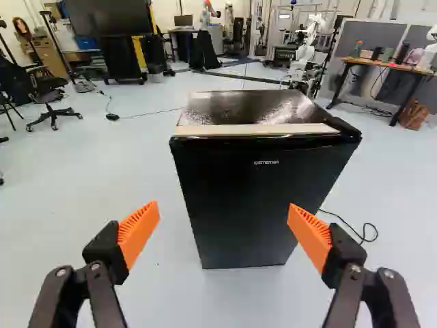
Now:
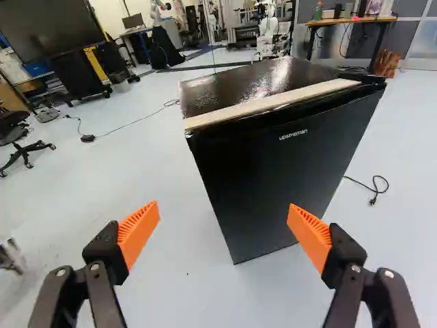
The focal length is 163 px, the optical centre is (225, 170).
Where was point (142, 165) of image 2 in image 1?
[151, 153]
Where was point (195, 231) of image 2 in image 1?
[178, 227]
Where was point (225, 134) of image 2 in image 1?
[205, 148]
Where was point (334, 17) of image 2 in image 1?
[372, 58]
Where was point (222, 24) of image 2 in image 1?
[265, 41]
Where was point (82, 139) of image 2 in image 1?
[108, 116]
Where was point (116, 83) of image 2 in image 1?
[153, 73]
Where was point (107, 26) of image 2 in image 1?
[159, 20]
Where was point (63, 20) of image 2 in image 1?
[119, 7]
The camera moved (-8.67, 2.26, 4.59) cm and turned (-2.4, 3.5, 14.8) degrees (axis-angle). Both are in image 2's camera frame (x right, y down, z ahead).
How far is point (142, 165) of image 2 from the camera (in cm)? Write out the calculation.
Match in image 1: (151, 153)
Lens distortion: small
Without the rotation = (151, 153) rotated by (2.4, -3.5, -14.8) degrees = (136, 167)
Disparity in x = 136 - 142 = -6 px, too small to triangulate
Estimated depth ≈ 157.9 cm
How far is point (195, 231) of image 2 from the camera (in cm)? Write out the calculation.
Match in image 1: (178, 227)
Lens distortion: small
Without the rotation = (178, 227) rotated by (2.4, -3.5, -14.8) degrees = (183, 232)
Disparity in x = 183 - 195 = -12 px
Pixels from centre = 183 - 225 = -42 px
Depth = (focal length * move right - pixels from centre * move ahead) / disparity = (163 * (-8.67) - (-42) * 4.59) / (-12) = (-1413.21 - (-192.78)) / (-12) = -1220.43 / (-12) = 101.7 cm
